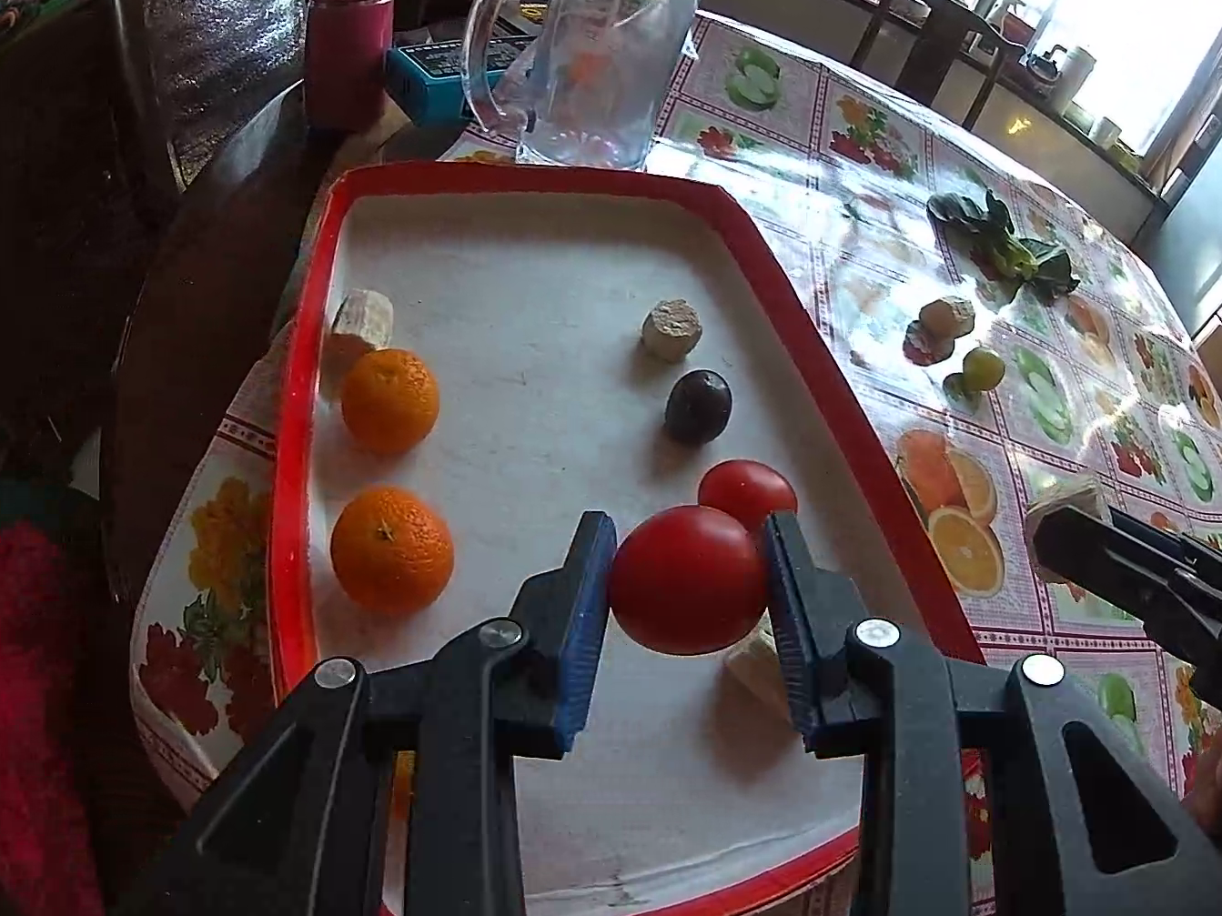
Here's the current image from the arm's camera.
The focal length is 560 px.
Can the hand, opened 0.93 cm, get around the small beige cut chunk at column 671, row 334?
No.
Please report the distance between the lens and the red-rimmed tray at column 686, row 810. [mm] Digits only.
128
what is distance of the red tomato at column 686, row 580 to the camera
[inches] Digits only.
4.0
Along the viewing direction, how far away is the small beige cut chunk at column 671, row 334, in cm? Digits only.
22.6
